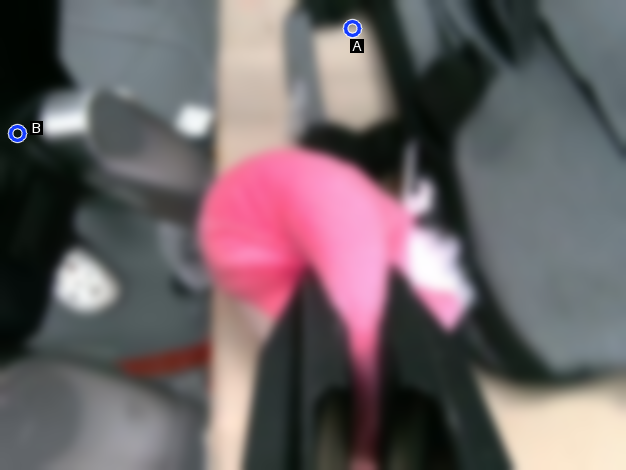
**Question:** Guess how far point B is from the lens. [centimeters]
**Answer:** 25.8 centimetres.

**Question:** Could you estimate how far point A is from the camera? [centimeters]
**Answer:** 23.7 centimetres.

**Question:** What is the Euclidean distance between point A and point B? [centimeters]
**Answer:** 23.7 centimetres.

